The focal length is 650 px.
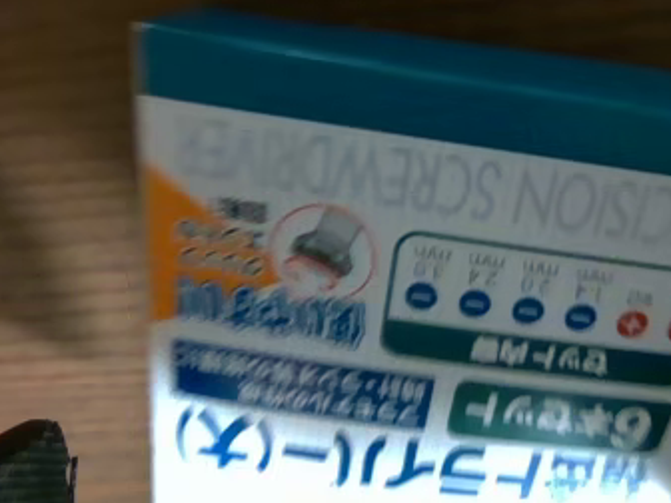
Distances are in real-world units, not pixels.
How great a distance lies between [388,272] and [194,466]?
0.040 metres

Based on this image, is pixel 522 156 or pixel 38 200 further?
pixel 38 200

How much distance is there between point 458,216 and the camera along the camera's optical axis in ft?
0.231

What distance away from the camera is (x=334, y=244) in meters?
0.073

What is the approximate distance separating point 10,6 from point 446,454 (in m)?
0.085

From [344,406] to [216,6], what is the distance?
5.6 cm

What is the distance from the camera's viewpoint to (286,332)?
7.9 cm

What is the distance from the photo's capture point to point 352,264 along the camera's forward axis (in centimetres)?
7.4

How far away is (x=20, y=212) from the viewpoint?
106mm

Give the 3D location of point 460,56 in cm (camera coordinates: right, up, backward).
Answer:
(1.5, 2.3, -7.4)

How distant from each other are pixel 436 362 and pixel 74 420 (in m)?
0.078

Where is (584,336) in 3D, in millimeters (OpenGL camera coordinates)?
(30, -10, -75)

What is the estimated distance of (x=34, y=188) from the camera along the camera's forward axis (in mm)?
104

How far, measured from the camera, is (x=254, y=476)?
9.0 centimetres

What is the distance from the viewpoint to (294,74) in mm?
66

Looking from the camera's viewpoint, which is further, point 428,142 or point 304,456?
point 304,456

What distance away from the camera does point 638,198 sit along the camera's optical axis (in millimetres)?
67

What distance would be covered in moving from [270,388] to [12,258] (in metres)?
0.055

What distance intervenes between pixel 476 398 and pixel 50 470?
61 millimetres

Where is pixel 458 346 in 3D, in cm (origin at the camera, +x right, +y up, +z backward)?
(1.5, -1.1, -7.7)
